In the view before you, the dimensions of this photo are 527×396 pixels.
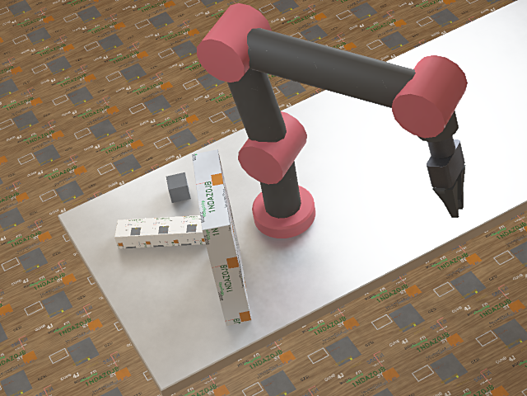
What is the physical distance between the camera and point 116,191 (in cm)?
260.7

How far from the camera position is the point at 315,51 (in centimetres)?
211.4

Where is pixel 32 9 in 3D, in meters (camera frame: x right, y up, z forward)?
(-0.860, 0.700, 4.517)

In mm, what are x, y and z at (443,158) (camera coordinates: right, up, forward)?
(317, 69, 2135)

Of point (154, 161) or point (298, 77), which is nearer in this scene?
point (298, 77)

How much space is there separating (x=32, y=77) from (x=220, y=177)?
2200mm

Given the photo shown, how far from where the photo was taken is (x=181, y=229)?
2.454 metres

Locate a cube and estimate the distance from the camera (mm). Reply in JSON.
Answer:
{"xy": [178, 187], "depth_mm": 2532}

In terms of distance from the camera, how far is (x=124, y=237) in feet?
8.082

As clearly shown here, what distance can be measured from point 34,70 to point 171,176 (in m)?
1.860

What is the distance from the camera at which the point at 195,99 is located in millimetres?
4049

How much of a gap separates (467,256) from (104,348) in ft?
3.454

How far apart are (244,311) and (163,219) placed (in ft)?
1.003

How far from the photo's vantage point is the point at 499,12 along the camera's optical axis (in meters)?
2.847

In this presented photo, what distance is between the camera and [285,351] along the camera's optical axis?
3293mm

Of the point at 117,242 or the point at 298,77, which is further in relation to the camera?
the point at 117,242

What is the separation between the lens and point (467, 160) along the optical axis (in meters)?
2.533

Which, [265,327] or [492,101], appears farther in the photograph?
[492,101]
